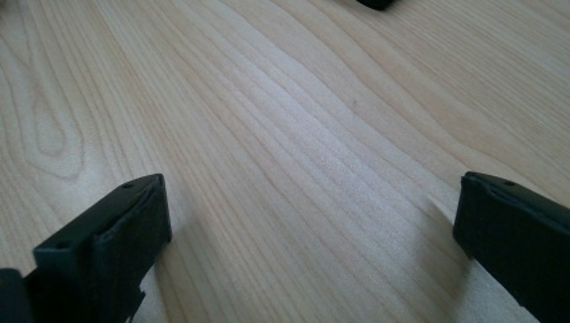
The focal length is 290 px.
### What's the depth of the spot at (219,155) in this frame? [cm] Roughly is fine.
About 11 cm

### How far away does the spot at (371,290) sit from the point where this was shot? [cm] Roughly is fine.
About 9 cm

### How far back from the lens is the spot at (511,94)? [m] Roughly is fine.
About 0.12 m

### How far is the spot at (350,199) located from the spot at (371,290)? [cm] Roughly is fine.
About 3 cm

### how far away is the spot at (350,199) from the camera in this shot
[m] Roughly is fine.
About 0.10 m

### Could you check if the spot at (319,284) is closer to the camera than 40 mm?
No

